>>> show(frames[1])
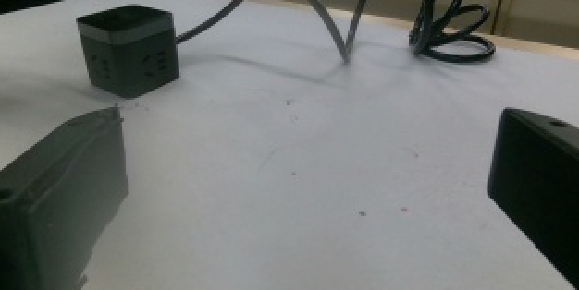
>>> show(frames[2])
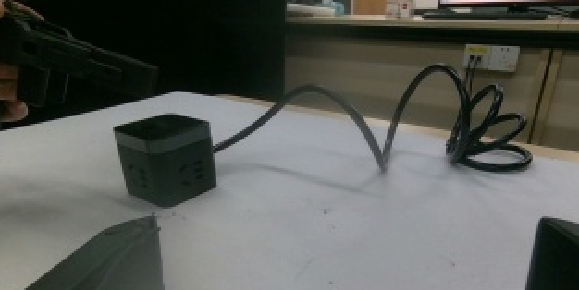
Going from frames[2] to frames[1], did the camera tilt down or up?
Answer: down
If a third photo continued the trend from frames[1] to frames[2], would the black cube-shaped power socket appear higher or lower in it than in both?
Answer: lower
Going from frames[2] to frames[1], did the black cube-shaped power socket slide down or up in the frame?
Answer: up
